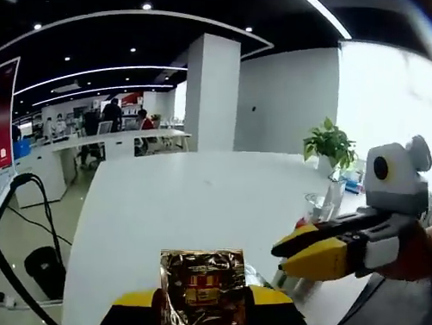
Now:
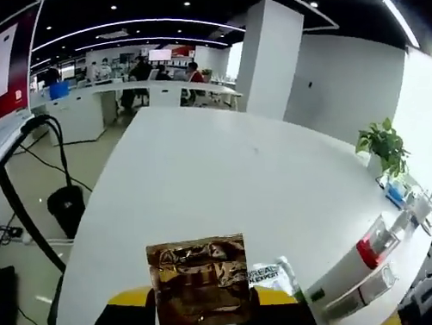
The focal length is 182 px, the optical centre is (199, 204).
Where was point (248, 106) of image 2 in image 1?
[199, 143]
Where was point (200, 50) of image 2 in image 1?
[148, 96]
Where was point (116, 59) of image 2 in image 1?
[70, 114]
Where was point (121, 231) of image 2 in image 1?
[107, 269]
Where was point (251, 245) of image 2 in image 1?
hidden
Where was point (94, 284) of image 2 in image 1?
[92, 314]
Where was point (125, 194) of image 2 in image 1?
[103, 240]
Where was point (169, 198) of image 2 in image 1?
[141, 237]
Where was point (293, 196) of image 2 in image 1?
[247, 213]
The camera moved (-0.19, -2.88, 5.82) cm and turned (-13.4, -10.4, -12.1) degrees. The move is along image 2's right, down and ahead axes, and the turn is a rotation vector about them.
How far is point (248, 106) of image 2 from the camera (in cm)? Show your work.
Same point in image 1: (199, 143)
Lens distortion: too large to triangulate
Depth by eye ≈ 238.5 cm
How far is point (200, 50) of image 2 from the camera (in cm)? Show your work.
Same point in image 1: (148, 96)
Lens distortion: too large to triangulate
Depth by eye ≈ 395.7 cm
